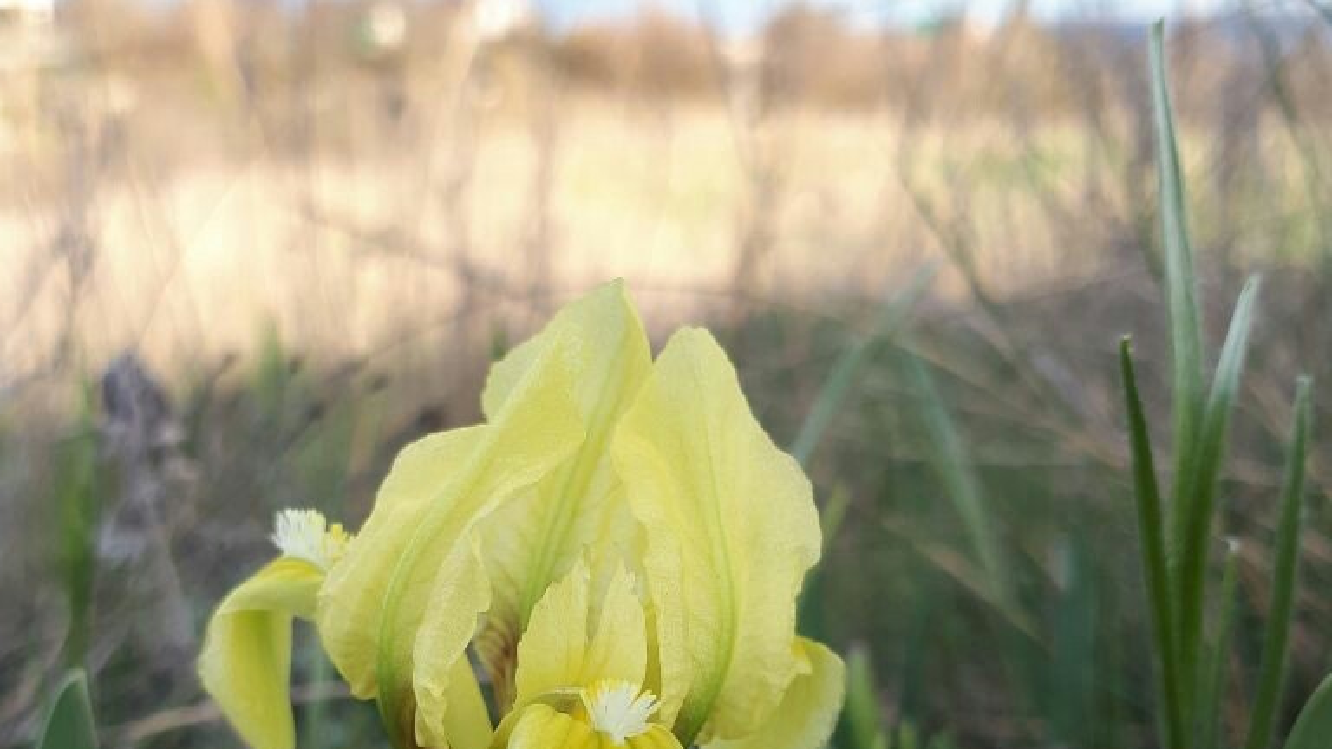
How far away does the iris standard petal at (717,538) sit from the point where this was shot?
About 26.0 cm.

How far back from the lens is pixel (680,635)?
About 25.6 cm.

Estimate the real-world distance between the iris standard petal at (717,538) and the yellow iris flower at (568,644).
About 1.9 cm.

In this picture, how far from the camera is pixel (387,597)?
About 26.0 cm.

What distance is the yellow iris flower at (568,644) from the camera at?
About 25.6 cm.

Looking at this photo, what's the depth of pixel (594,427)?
About 26.0 cm.

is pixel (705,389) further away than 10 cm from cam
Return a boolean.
True

